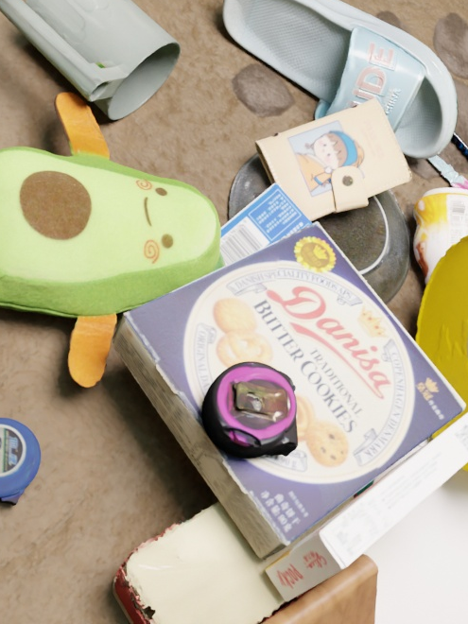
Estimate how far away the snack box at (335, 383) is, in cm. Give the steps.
Opposite edges: (204, 276), (364, 490)
Real size ≈ 18.6 cm
Size in pixels = sqrt((364 - 204)^2 + (490 - 276)^2) = 267 px
Focal length ≈ 870 px
Distance = focal length * real size / size in pixels = 870 * 18.6 / 267 = 60.6 cm
